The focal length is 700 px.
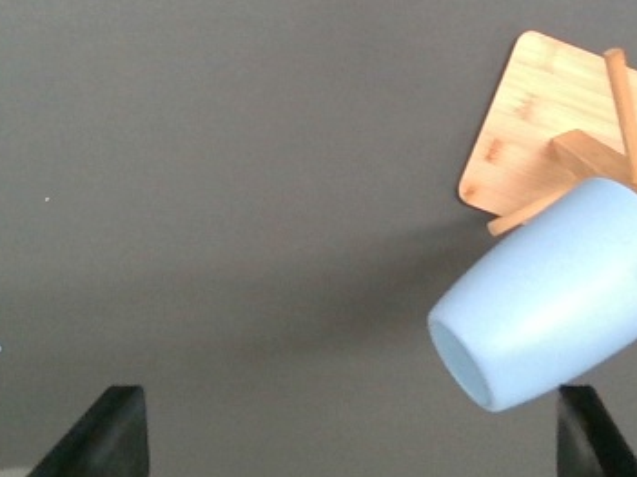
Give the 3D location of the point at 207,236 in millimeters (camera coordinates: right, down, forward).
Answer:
(-101, -3, 668)

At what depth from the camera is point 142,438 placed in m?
0.161

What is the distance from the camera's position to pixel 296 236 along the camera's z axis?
0.657 metres

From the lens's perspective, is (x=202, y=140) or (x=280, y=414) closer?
(x=202, y=140)

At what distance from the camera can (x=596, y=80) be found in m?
0.577

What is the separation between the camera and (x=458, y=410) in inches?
26.97

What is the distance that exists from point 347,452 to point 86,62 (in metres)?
0.443

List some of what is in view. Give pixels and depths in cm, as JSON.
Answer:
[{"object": "rack", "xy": [568, 115], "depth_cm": 58.8}, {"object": "cup", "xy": [568, 291], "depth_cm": 30.5}]

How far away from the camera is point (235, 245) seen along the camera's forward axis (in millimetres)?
667

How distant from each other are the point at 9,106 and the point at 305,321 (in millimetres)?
336

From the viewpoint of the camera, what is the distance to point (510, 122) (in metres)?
0.597

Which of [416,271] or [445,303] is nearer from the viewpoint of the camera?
[445,303]

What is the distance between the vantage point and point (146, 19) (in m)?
0.620

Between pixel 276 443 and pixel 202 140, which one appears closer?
pixel 202 140

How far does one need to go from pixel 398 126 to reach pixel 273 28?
140mm

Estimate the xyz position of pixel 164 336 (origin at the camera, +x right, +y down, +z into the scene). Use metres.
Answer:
(-0.145, 0.092, 0.701)

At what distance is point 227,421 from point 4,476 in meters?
0.237

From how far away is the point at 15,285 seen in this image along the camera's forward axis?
706mm
